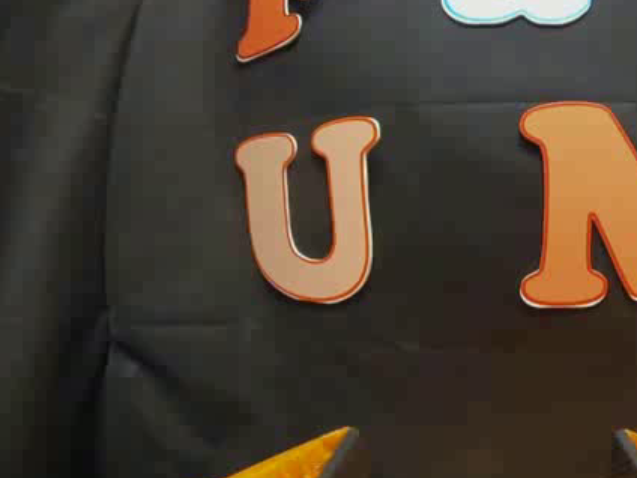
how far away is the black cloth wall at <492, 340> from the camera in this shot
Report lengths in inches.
Around 25.9 inches
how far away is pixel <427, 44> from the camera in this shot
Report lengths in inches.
Around 29.7 inches
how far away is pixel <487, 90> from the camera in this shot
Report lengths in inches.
Around 27.1 inches
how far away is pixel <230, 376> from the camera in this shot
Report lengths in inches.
Around 34.7 inches
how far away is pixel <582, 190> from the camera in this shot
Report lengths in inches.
Around 23.4 inches
